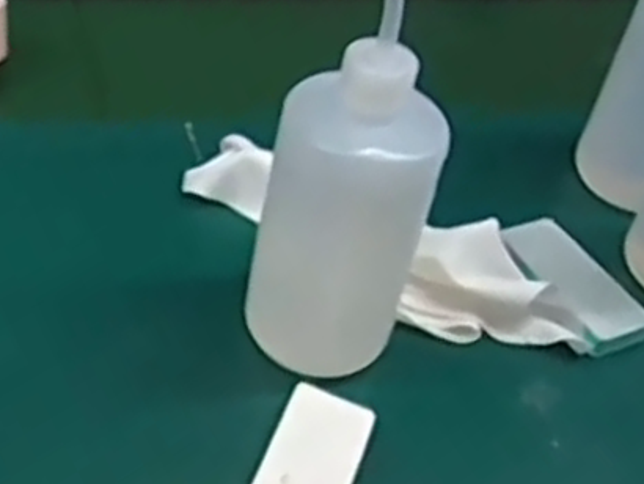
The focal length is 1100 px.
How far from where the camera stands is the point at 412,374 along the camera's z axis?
0.593m

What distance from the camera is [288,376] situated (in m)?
0.550

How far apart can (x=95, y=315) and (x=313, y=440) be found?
136 mm

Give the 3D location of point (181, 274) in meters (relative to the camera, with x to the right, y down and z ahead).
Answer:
(-0.076, 0.017, 0.595)

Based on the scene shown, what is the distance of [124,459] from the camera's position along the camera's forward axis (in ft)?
1.665

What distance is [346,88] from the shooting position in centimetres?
47.9

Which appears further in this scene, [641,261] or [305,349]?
[641,261]

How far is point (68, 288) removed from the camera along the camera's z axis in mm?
572

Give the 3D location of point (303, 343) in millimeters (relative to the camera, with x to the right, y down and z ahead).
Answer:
(-9, 49, 547)

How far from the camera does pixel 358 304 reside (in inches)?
21.13

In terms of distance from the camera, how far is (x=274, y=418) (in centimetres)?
53.2

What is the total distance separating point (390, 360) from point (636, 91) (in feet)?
0.750

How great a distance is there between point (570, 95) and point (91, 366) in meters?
0.373

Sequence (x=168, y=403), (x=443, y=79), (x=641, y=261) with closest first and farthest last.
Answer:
1. (x=168, y=403)
2. (x=641, y=261)
3. (x=443, y=79)

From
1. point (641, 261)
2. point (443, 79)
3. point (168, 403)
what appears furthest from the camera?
point (443, 79)

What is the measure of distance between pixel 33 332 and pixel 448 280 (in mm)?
221

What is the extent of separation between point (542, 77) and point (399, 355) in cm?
26.9

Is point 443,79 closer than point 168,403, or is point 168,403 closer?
point 168,403

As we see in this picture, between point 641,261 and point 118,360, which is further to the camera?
point 641,261

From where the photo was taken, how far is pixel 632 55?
2.241ft

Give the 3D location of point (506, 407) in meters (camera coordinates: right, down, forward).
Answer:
(0.092, 0.083, 0.576)

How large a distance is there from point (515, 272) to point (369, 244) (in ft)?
0.448

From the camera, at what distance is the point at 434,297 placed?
60.5 cm
